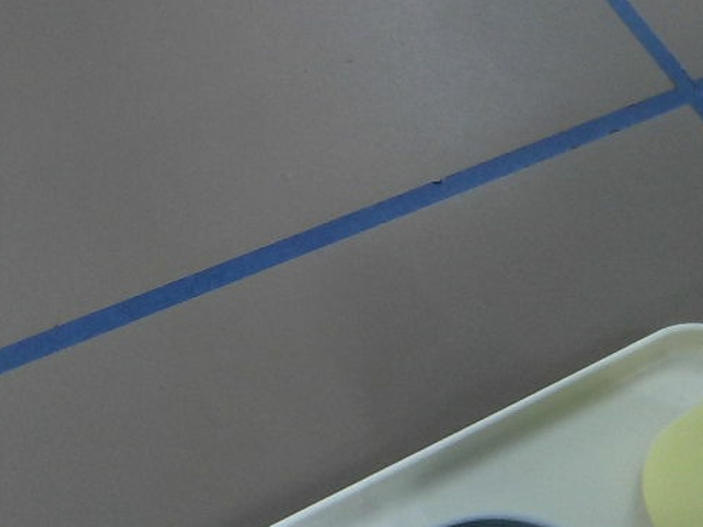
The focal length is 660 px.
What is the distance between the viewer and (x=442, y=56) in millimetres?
320

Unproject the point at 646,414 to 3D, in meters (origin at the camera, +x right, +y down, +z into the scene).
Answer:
(0.110, 0.057, 0.253)

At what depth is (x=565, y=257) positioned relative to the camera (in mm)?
280

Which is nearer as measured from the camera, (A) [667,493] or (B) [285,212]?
(A) [667,493]

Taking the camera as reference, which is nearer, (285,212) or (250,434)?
(250,434)

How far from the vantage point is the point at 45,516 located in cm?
22.8

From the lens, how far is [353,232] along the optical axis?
0.917 ft

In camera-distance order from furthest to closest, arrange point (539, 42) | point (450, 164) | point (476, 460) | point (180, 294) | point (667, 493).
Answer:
point (539, 42)
point (450, 164)
point (180, 294)
point (476, 460)
point (667, 493)

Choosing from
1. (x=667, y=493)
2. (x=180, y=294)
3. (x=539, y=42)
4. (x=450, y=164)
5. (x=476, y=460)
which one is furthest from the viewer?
(x=539, y=42)

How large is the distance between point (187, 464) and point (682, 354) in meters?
0.191

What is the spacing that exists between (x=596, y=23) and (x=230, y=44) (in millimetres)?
181

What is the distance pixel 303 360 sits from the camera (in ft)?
0.840

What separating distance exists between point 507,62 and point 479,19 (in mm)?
29

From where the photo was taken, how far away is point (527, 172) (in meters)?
0.296

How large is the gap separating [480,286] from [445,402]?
5.0 centimetres

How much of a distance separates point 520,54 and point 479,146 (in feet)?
0.190

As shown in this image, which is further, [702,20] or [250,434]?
[702,20]

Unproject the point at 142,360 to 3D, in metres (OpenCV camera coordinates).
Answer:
(-0.080, 0.037, 0.252)

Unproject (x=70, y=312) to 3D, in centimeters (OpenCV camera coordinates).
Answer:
(-11.0, 1.9, 25.8)

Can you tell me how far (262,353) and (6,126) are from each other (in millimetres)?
157

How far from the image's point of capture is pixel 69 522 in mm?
228

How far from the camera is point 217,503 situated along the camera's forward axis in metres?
0.233

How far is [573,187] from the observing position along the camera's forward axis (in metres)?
0.294
